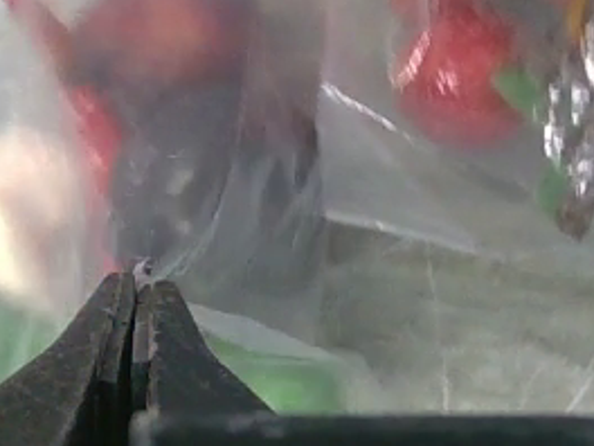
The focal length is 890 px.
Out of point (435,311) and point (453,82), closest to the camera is point (453,82).
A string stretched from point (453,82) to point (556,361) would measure 9.2 centimetres.
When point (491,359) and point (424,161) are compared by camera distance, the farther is point (491,359).
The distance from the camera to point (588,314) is 25.2 centimetres.
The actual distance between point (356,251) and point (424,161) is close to 6.6 centimetres.
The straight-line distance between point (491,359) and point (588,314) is 2.8 centimetres.
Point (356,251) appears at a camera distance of 26.9 centimetres.
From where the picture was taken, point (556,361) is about 25.2 centimetres away.
